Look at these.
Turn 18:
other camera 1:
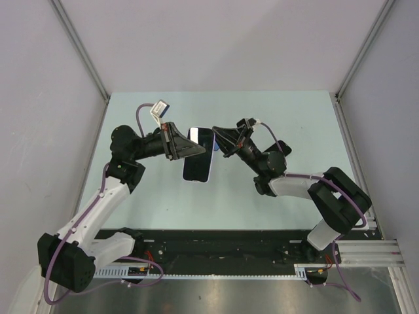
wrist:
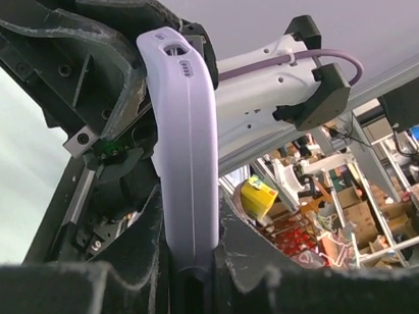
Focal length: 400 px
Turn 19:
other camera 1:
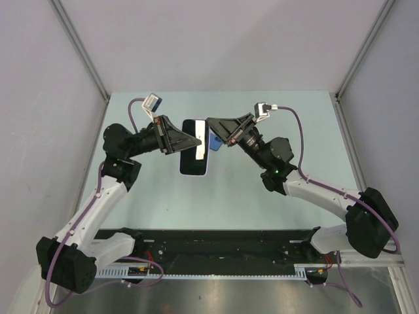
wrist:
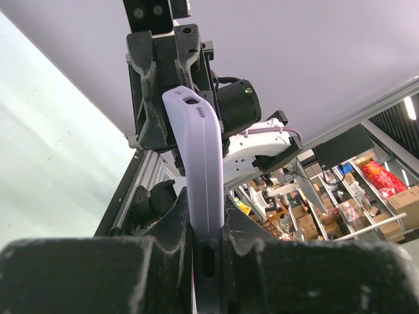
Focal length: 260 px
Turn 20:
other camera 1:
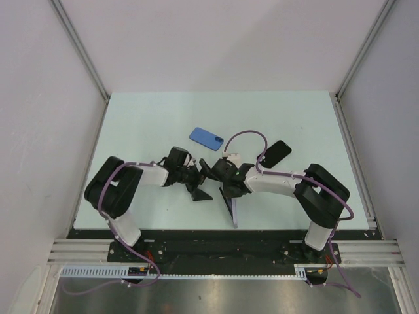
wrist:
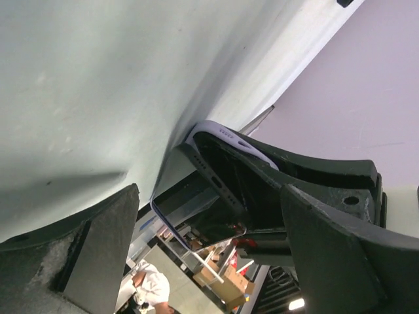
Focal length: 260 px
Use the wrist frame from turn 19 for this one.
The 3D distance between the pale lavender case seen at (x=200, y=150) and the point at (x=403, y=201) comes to 194.9 inches.
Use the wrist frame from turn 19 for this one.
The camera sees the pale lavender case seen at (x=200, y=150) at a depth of 3.2 inches.
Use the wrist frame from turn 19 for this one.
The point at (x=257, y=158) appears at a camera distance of 21.5 inches.
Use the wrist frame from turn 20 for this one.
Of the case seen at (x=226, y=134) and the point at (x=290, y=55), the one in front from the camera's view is the case seen at (x=226, y=134).
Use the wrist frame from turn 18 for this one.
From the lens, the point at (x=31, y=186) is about 21.7 inches away.
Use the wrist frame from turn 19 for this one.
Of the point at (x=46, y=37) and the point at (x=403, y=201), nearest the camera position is the point at (x=46, y=37).
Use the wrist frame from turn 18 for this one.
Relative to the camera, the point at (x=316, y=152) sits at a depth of 61.8 inches.
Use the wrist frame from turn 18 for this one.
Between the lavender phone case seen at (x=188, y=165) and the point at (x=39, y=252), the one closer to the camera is the lavender phone case seen at (x=188, y=165).
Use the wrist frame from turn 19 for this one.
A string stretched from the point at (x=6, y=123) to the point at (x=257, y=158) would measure 19.6 inches.
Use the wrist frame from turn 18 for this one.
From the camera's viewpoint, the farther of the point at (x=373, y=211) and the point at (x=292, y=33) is the point at (x=373, y=211).
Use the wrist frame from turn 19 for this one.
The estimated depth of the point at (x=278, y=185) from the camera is 63.4 inches.
